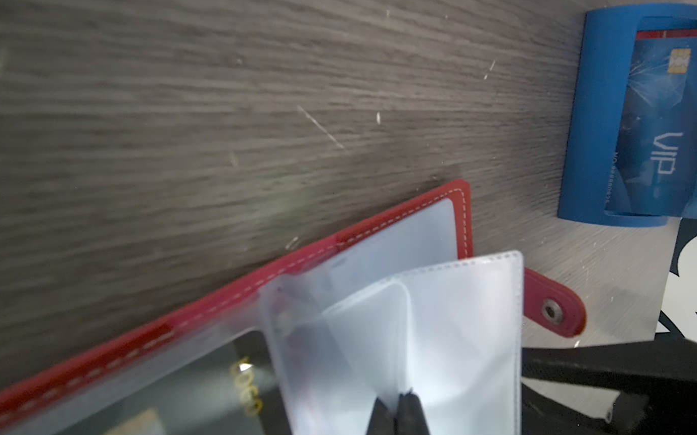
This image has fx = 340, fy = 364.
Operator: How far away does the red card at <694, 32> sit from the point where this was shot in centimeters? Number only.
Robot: 14.7
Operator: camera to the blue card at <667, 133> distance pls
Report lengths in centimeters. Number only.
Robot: 15.6
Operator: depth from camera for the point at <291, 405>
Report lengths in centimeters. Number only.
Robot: 9.0
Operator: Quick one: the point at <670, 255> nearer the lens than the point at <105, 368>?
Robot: no
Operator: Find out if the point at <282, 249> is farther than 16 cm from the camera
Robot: no
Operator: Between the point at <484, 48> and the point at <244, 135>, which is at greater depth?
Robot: point at <484, 48>
